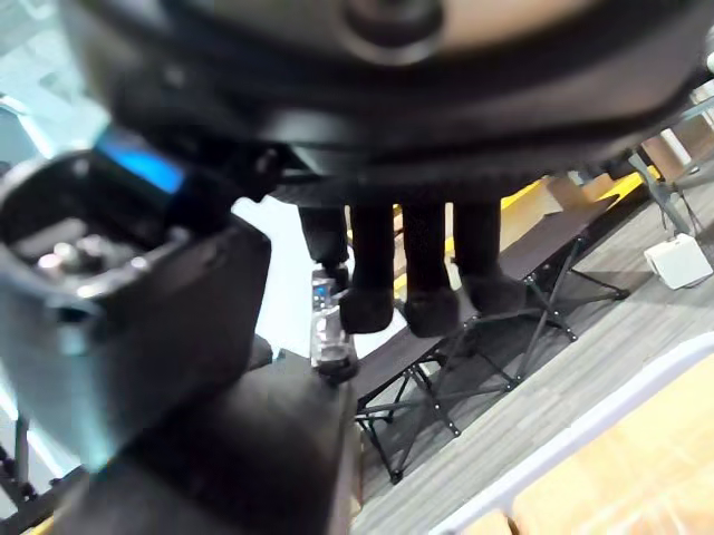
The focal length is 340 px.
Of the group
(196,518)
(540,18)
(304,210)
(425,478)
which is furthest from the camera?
(425,478)

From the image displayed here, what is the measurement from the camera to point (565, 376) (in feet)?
4.185

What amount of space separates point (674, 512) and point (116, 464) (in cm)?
28.7

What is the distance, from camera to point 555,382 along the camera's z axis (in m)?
1.278

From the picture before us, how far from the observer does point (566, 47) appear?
0.143 feet

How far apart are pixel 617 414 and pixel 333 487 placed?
331 millimetres

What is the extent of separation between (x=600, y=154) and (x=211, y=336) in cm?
8.4

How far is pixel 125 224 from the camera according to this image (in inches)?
2.26

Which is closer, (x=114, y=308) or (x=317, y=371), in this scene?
(x=114, y=308)

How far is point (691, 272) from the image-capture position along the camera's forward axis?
1.275 meters

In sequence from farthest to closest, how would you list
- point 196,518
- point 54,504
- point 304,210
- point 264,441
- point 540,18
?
1. point 54,504
2. point 304,210
3. point 264,441
4. point 196,518
5. point 540,18

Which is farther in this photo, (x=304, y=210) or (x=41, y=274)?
(x=304, y=210)

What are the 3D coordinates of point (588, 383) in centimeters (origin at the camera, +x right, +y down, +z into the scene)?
(77.2, 37.4, 116.4)

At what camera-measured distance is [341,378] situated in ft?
0.382

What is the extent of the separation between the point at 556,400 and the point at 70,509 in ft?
4.599

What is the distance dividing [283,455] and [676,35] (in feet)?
0.350

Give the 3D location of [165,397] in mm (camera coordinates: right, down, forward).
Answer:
(-42, 26, 71)

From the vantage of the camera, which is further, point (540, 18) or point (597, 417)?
point (597, 417)

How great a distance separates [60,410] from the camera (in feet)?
0.208

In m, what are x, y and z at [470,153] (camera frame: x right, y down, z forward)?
(0.018, -0.020, 0.056)

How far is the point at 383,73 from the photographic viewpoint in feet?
0.148

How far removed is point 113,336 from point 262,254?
0.100 ft

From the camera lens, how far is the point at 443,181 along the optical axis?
64mm
